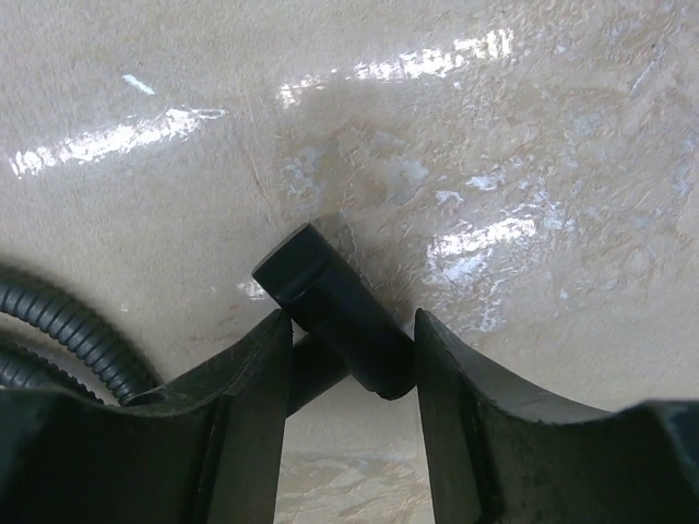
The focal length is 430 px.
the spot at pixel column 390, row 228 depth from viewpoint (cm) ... 14.9
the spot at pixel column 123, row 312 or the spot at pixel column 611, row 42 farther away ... spot at pixel column 123, row 312
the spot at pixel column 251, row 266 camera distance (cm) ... 15.2
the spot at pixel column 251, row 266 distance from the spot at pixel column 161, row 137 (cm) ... 5.1
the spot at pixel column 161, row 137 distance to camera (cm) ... 13.7
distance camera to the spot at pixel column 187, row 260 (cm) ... 15.1
